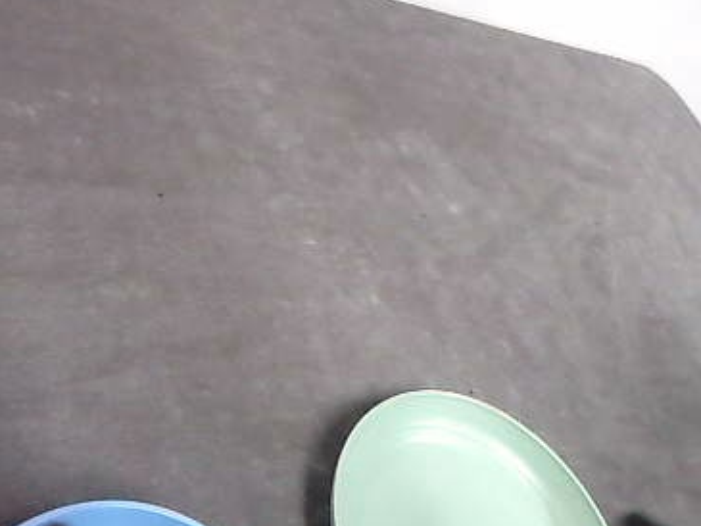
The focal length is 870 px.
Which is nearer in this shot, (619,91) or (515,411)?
(515,411)

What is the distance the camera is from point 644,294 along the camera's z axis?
0.787 meters

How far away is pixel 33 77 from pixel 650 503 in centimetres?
49.8

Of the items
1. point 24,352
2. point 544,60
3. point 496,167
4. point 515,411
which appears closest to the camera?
point 24,352

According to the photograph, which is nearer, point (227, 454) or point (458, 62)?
point (227, 454)

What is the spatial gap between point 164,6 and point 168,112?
11.9 cm

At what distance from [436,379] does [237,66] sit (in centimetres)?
28.8

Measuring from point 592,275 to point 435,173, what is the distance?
16.6 cm

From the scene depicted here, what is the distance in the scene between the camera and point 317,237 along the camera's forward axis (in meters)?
0.600

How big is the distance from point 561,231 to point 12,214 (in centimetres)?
48.1

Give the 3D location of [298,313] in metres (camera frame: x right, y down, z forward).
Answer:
(-0.032, 0.032, 0.540)

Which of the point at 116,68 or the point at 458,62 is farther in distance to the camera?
the point at 458,62

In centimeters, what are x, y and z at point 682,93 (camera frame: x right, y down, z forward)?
(45.7, -23.3, 122.9)

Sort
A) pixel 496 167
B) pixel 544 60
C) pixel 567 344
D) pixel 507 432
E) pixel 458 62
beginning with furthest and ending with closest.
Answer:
pixel 544 60, pixel 458 62, pixel 496 167, pixel 567 344, pixel 507 432

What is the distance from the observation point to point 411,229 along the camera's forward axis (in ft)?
2.177

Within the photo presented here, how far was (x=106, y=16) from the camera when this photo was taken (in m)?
0.631

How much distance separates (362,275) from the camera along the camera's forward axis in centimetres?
59.6

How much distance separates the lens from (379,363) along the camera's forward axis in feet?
1.805

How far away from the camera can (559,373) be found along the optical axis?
64.5 centimetres

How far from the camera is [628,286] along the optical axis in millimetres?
782

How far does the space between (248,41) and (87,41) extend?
0.476 feet

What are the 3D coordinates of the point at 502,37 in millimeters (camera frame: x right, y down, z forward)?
(166, -246, 979)

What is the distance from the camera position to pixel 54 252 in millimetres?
471
